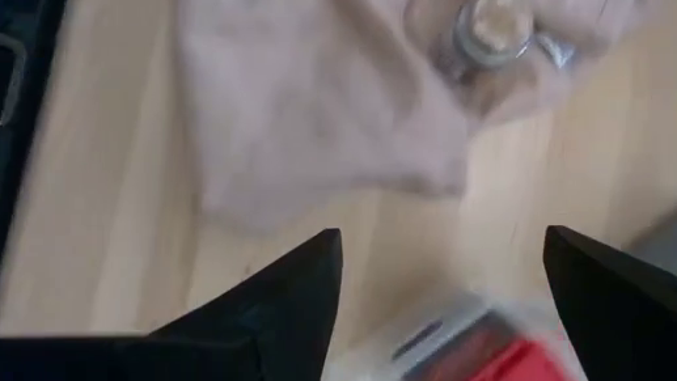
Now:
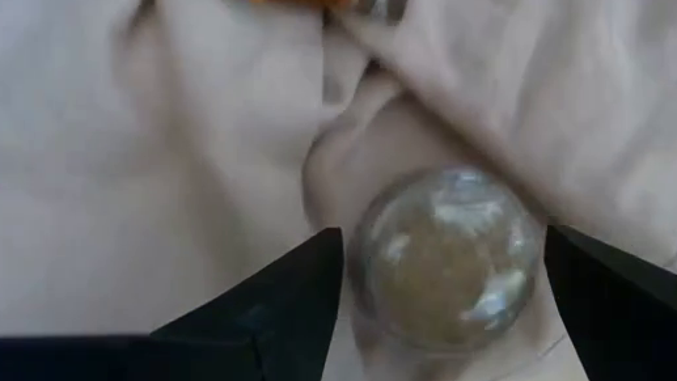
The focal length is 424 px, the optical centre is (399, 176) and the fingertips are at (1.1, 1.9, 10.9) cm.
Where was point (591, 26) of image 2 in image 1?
out of view
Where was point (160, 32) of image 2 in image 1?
out of view
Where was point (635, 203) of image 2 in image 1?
[572, 6]
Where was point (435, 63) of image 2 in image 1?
out of view
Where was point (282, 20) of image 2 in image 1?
out of view
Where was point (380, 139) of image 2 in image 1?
out of view
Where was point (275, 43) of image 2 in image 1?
out of view
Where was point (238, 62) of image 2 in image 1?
out of view
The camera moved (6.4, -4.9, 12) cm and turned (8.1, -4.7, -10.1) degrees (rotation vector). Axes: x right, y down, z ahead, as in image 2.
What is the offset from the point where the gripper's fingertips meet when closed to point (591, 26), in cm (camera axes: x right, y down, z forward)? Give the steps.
In image 1: out of view, so can't triangulate
Estimated depth: about 12.4 cm
Right of the camera = (x - centre x) * depth / focal length = (591 - 399) * 12.4 / 424 = 5.6 cm
Down from the camera = (y - centre y) * depth / focal length = (26 - 176) * 12.4 / 424 = -4.4 cm
Offset = (right, down, depth) - fingertips = (5.6, -4.4, 12.4) - (1.1, 1.9, 10.9) = (4.5, -6.3, 1.5) cm
Would closing now pinch that exact spot? no
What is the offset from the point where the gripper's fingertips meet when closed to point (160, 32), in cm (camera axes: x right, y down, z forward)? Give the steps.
In image 1: out of view, so can't triangulate
Estimated depth: about 12.4 cm
Right of the camera = (x - centre x) * depth / focal length = (160 - 399) * 12.4 / 424 = -7.0 cm
Down from the camera = (y - centre y) * depth / focal length = (32 - 176) * 12.4 / 424 = -4.2 cm
Offset = (right, down, depth) - fingertips = (-7.0, -4.2, 12.4) - (1.1, 1.9, 10.9) = (-8.1, -6.1, 1.5) cm
Would closing now pinch that exact spot? no
